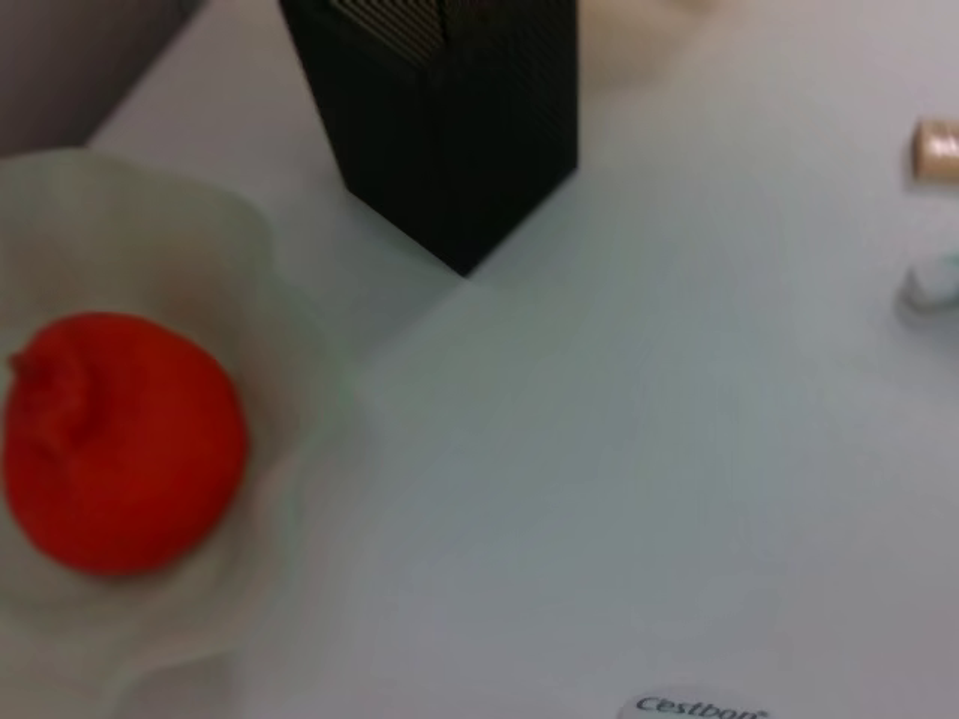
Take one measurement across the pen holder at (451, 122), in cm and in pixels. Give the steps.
True span ≈ 9.5 cm
Edges: (328, 137), (577, 137)
Apparent span = 577 − 328 = 249 px
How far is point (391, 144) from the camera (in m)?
0.314
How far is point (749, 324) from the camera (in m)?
0.339
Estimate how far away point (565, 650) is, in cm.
29.4
